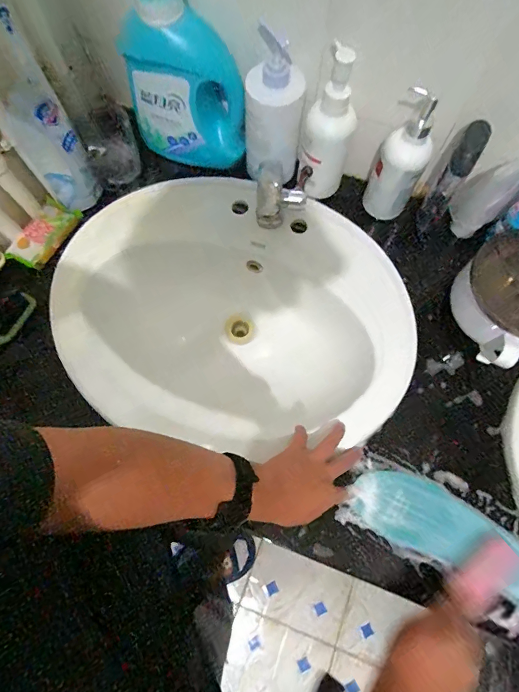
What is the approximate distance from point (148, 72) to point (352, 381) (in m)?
0.52

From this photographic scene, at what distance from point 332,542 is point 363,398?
0.638ft

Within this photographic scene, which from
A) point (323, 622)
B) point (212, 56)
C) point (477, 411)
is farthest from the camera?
point (323, 622)

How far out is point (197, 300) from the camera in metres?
0.71

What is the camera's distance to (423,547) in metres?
0.51

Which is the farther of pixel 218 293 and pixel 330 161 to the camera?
pixel 218 293

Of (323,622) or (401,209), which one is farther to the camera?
(323,622)

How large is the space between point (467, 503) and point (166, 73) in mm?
706

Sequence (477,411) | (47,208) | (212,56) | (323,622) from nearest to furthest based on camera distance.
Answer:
(212,56)
(477,411)
(47,208)
(323,622)

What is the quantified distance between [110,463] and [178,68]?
1.673ft

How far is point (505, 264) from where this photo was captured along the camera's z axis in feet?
1.79

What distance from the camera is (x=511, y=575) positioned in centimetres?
48.3

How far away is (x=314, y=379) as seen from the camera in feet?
2.14

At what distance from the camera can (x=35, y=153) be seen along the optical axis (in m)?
0.56

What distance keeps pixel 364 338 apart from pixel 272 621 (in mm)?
1010

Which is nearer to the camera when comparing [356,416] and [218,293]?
[356,416]

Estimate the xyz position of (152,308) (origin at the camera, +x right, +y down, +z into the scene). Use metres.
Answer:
(-0.188, -0.067, 0.693)

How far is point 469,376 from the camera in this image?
574mm

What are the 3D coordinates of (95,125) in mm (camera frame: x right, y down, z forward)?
(-236, -317, 568)

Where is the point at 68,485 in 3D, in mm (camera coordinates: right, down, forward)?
(-143, 104, 295)

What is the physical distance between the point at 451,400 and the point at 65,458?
501mm

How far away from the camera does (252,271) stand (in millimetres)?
676

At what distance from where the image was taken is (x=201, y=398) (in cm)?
72.3
